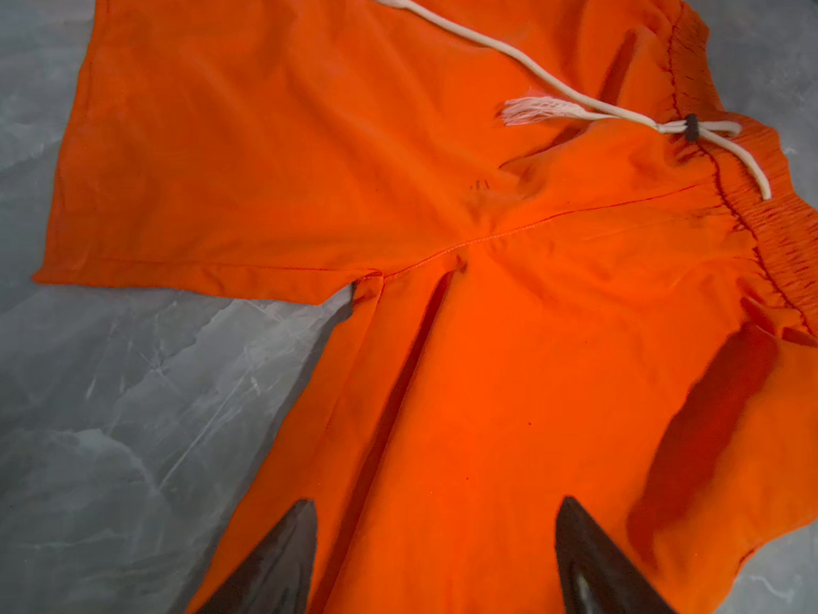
planar fingertip move to the drawstring at (532, 108)	right 8 cm; up 10 cm
the drawstring at (532, 108) forward separation from the jaw tips along the approach axis	26 cm
sideways alignment to the bright orange cloth shorts at (610, 336)	right 12 cm
